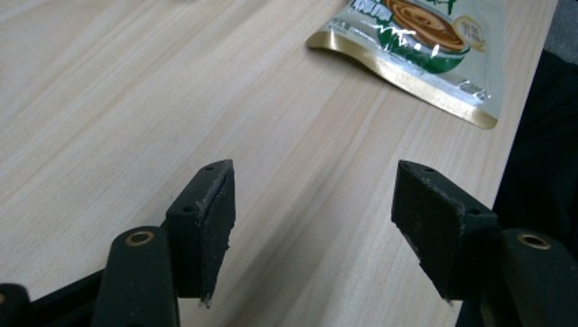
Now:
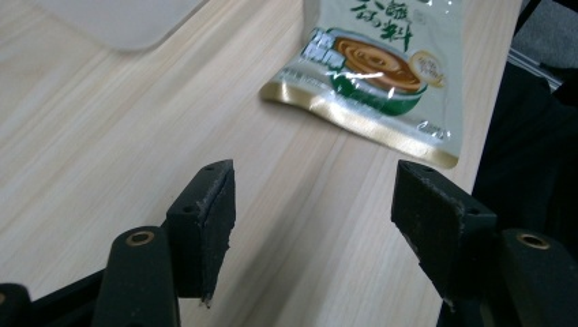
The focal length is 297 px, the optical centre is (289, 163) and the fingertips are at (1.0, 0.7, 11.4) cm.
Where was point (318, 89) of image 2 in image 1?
[365, 41]
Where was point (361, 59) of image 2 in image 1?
[408, 16]
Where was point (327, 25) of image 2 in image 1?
out of view
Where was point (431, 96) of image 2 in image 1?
[473, 58]
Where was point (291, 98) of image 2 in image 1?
[338, 47]
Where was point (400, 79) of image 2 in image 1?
[444, 38]
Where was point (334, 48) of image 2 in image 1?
[382, 3]
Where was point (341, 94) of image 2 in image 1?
[387, 48]
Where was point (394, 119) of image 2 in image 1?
[437, 76]
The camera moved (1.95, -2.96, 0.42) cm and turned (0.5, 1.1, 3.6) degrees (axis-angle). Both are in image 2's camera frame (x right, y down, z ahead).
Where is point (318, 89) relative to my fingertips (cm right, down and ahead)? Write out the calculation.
Same point in image 1: (365, 41)
Lens distortion: small
Corrected for the turn = (365, 41) rotated by (-0.5, -1.1, -3.6) degrees = (351, 40)
Disparity in y = 40 − 89 = -49 px
Pixels from centre = 40 − 163 = -123 px
Depth = (focal length × move down − pixels from centre × move ahead) ÷ disparity = (297 × (-2.96) − (-123) × 0.42) ÷ (-49) = (-879.12 − (-51.66)) ÷ (-49) = -827.46 ÷ (-49) = 16.9 cm
Right of the camera = (x − centre x) × depth ÷ focal length = (318 − 289) × 16.9 ÷ 297 = 1.7 cm
Down from the camera = (y − centre y) × depth ÷ focal length = (89 − 163) × 16.9 ÷ 297 = -4.2 cm
Offset = (right, down, depth) − fingertips = (1.7, -4.2, 16.9) − (1.0, 0.7, 11.4) = (0.7, -4.9, 5.5) cm
Would closing now pinch that exact spot? no
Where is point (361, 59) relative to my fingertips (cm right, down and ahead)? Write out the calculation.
Same point in image 1: (408, 16)
Lens distortion: small
Corrected for the turn = (408, 16) rotated by (-0.5, -1.1, -3.6) degrees = (392, 13)
Disparity in y = 13 − 59 = -46 px
Pixels from centre = 13 − 163 = -150 px
Depth = (focal length × move down − pixels from centre × move ahead) ÷ disparity = (297 × (-2.96) − (-150) × 0.42) ÷ (-46) = (-879.12 − (-63)) ÷ (-46) = -816.12 ÷ (-46) = 17.7 cm
Right of the camera = (x − centre x) × depth ÷ focal length = (361 − 289) × 17.7 ÷ 297 = 4.3 cm
Down from the camera = (y − centre y) × depth ÷ focal length = (59 − 163) × 17.7 ÷ 297 = -6.2 cm
Offset = (right, down, depth) − fingertips = (4.3, -6.2, 17.7) − (1.0, 0.7, 11.4) = (3.3, -6.9, 6.3) cm
Would closing now pinch that exact spot? no
